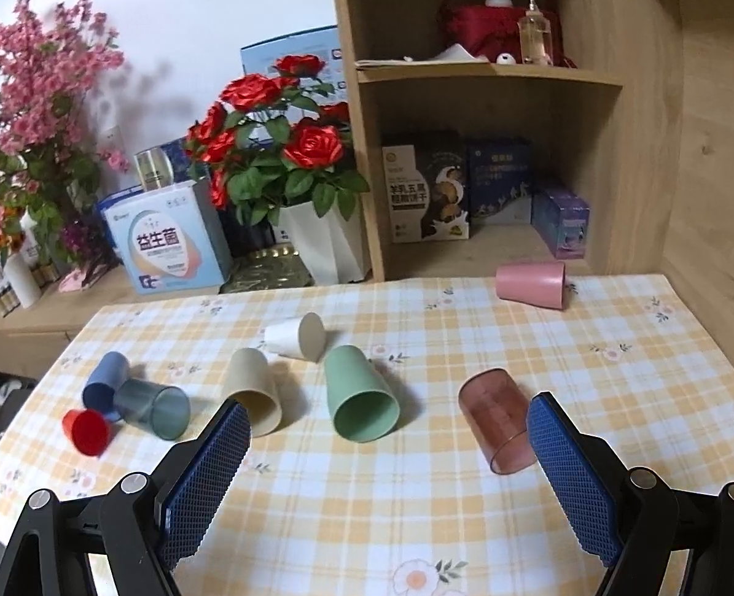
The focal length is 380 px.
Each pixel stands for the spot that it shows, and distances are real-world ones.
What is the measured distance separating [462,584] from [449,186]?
705 millimetres

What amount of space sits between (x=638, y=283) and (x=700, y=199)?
0.646 feet

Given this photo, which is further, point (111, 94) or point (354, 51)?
point (111, 94)

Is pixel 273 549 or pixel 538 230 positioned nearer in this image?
pixel 273 549

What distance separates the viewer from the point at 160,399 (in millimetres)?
403

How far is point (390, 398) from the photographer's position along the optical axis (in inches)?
15.58

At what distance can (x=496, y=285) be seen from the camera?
1.836 ft

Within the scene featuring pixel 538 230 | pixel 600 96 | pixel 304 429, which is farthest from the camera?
pixel 538 230

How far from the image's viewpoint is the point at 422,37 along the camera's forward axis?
0.69 metres

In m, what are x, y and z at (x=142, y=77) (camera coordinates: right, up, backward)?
(-0.646, 0.627, -0.804)

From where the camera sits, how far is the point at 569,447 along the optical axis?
80mm

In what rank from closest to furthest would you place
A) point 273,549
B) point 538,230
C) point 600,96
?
point 273,549
point 600,96
point 538,230

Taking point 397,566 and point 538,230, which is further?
point 538,230

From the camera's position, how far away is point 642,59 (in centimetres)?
37.9

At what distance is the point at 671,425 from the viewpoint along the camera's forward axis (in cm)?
31.5

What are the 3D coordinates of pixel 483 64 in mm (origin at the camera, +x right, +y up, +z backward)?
(155, 321, -431)

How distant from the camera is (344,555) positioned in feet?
0.93

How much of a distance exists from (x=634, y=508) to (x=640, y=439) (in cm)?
37.0

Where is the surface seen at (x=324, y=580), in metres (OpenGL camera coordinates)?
(-0.040, -0.245, -0.263)

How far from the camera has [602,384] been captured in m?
0.40

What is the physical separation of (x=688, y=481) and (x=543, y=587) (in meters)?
0.20

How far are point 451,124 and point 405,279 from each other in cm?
40.1

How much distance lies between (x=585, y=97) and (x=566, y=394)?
540mm
